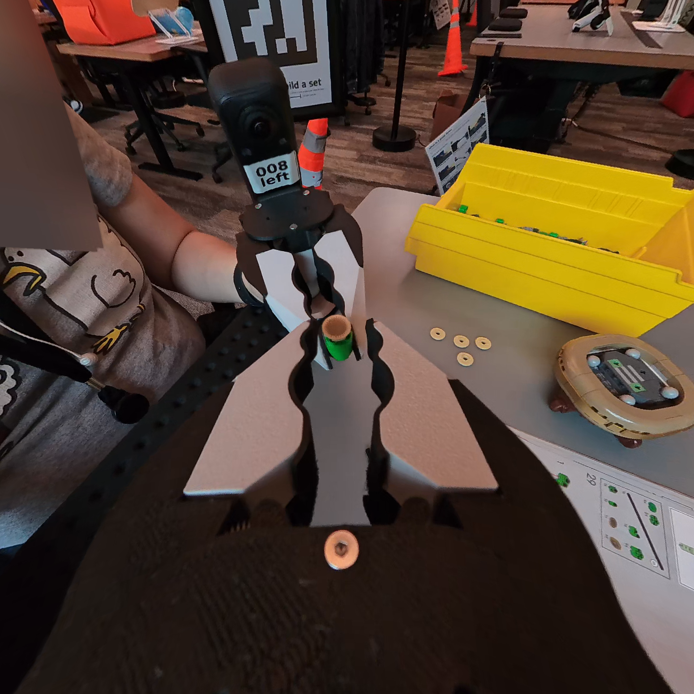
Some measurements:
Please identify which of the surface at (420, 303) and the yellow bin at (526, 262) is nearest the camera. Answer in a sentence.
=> Between the surface at (420, 303) and the yellow bin at (526, 262), the one more in the foreground is the yellow bin at (526, 262).
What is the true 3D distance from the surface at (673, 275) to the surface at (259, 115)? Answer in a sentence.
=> The vector from the surface at (673, 275) to the surface at (259, 115) has a length of 364 millimeters.
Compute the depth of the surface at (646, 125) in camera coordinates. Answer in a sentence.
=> The photo places the surface at (646, 125) at a depth of 2724 millimeters.
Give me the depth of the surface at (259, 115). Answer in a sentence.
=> The camera's distance to the surface at (259, 115) comes out to 176 millimeters.
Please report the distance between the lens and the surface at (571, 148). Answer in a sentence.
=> From the lens, the surface at (571, 148) is about 2442 millimeters away.
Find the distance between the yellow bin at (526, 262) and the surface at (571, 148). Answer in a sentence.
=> The direct distance between the yellow bin at (526, 262) and the surface at (571, 148) works out to 3130 millimeters.
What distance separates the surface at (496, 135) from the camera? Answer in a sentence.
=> From the viewpoint of this photo, the surface at (496, 135) is 1481 millimeters away.
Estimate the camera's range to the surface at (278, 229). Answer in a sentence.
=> The z-distance from the camera to the surface at (278, 229) is 217 millimeters.
